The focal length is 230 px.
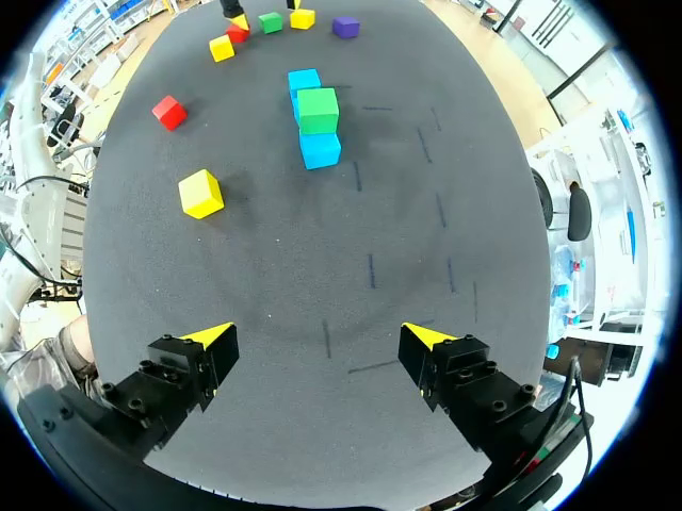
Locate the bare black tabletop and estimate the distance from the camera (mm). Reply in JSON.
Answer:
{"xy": [426, 213], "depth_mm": 203}

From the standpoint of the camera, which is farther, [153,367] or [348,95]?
[348,95]

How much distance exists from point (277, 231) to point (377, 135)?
142 mm

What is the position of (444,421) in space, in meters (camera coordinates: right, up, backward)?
(0.141, -0.208, -0.182)

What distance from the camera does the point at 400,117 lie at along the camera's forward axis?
8.45 inches

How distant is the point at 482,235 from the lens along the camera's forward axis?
0.673ft

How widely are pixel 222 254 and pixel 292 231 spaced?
0.07 meters

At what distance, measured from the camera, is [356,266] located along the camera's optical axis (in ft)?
0.64

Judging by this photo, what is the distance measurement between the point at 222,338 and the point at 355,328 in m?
0.13

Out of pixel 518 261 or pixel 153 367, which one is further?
pixel 518 261

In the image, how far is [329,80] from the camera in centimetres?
21.7

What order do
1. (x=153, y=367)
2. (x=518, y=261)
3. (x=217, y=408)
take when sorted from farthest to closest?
(x=518, y=261) > (x=217, y=408) > (x=153, y=367)

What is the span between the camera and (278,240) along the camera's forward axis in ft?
0.64

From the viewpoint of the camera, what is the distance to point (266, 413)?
175 mm

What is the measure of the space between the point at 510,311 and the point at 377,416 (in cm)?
19.8

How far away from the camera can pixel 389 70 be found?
22.5 centimetres

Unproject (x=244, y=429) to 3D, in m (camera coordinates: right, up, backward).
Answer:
(-0.089, -0.195, -0.171)

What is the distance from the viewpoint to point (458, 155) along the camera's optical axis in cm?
21.4
